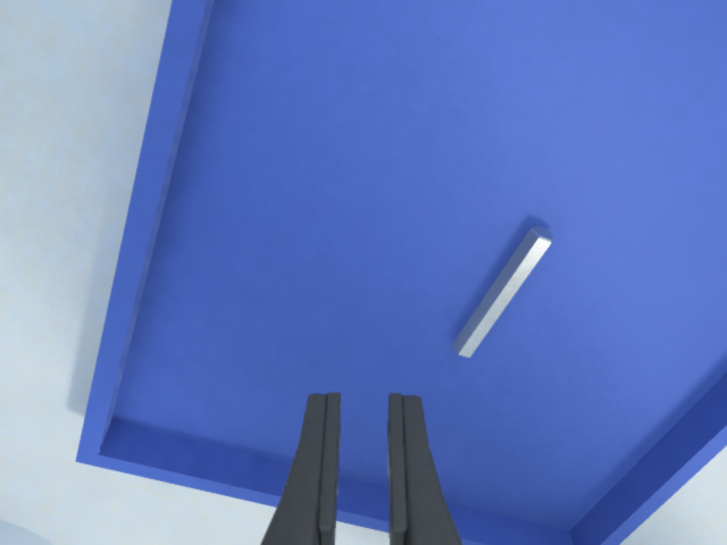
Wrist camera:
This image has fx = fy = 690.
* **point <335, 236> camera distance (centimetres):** 21
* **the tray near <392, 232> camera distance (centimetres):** 21
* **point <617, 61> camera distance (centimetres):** 17
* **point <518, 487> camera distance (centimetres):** 28
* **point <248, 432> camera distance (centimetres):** 26
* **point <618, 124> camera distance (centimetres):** 18
